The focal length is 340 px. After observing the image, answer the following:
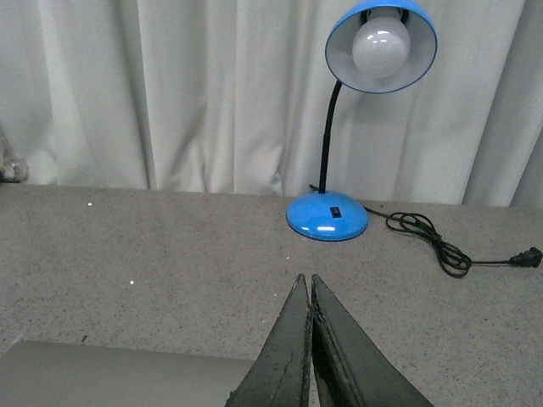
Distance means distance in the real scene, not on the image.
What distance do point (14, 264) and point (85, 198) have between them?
0.201m

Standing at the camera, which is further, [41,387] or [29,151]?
[29,151]

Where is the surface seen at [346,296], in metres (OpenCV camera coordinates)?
(0.097, 0.115, 0.437)

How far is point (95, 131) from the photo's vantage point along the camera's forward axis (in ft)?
2.025

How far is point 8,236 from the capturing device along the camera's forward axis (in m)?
0.556

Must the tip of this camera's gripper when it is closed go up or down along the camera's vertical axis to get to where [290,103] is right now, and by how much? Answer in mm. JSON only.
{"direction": "up", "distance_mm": 207}

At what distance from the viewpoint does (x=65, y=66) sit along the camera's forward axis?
0.561 meters

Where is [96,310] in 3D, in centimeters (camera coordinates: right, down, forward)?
(-21.6, 12.7, 41.3)

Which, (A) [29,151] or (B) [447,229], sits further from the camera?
(A) [29,151]

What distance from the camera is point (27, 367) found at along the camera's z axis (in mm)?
341

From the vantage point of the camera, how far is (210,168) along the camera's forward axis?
681mm

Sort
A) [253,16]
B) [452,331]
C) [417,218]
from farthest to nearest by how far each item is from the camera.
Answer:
[417,218], [253,16], [452,331]

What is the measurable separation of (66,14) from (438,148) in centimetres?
65.5

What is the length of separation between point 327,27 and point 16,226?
2.033 ft

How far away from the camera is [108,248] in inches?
20.57

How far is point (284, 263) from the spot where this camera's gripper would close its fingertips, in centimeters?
39.9

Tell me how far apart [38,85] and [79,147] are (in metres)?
0.140

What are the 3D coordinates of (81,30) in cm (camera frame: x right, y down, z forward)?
(-30.4, -28.2, 53.2)

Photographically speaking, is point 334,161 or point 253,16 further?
point 334,161

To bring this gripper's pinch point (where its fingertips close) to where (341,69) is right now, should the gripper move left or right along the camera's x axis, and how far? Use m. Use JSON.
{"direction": "right", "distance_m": 0.076}

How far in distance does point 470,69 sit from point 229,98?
0.399 m

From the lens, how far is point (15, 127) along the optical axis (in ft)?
2.251

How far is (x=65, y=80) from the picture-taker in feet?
1.891

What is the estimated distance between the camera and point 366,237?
21.64 inches

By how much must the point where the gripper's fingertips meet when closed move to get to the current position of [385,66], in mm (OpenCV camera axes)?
(114, -174, 259)

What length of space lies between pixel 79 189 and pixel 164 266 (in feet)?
1.129

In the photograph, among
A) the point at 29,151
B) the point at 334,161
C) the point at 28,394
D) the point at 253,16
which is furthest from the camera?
the point at 29,151
